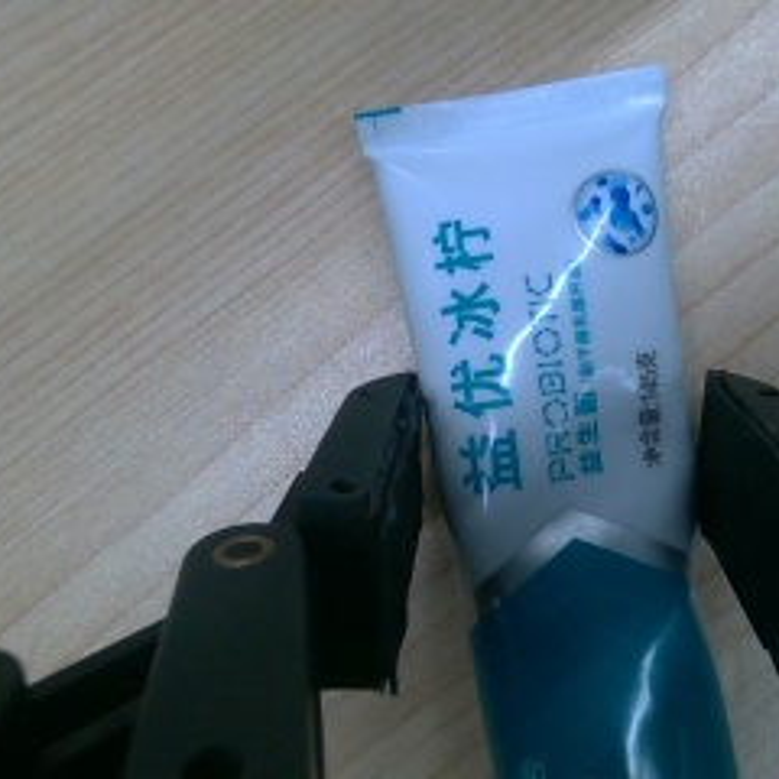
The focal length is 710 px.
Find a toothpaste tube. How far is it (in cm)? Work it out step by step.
Position in the image: (517, 173)
Opposite edges: (432, 447), (687, 421)
Apparent size = sqrt((687 - 432)**2 + (447 - 421)**2) = 256 px
Physical size ~ 3.2 cm
Depth = focal length * physical size / apparent size = 710 * 3.2 / 256 = 8.9 cm
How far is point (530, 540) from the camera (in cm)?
8.3
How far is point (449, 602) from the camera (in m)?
0.11
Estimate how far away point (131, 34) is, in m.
0.12
